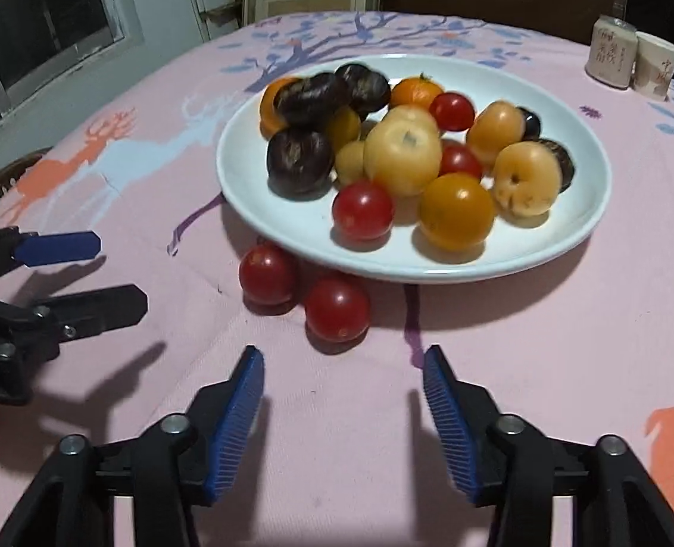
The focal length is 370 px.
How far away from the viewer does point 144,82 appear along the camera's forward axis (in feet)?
1.40

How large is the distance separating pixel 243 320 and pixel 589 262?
0.631 feet

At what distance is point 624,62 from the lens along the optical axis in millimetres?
295

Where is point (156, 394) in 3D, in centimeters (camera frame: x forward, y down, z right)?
(15.3, 5.8, -8.6)

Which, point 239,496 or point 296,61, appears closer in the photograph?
point 239,496

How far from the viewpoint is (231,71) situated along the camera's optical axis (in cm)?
40.2

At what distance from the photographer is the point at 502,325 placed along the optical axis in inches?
6.27

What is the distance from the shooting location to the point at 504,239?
18.0cm

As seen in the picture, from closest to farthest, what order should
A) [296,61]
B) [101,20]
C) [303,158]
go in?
[303,158] < [296,61] < [101,20]

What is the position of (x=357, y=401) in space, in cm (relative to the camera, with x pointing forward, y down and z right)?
(14.6, 5.3, 0.8)

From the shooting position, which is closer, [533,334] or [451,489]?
[451,489]

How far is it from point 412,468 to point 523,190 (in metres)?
0.15

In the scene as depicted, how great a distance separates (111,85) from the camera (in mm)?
1048

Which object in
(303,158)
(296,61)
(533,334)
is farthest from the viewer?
(296,61)

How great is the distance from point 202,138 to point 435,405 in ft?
0.96

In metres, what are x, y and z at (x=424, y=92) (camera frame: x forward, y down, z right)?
(0.224, -0.123, 0.060)

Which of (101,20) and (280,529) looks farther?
(101,20)

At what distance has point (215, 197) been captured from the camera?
243 millimetres

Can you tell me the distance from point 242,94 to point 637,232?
38.2 cm

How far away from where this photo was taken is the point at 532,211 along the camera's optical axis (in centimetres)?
17.5

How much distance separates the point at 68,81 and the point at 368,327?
4.563 ft

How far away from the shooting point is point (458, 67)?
0.917 ft

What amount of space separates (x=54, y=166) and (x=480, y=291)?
429mm
